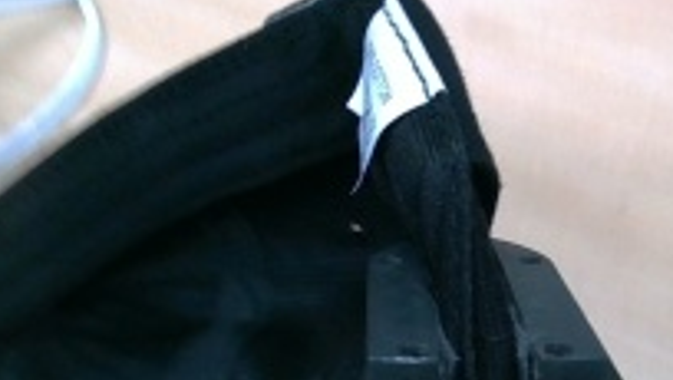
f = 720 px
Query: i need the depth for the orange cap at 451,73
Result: Not in the image
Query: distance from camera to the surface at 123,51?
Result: Roughly 30.4 centimetres
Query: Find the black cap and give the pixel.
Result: 189,289
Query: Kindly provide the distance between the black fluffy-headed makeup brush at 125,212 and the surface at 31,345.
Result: Can't see any black fluffy-headed makeup brush
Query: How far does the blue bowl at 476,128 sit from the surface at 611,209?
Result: Not in view
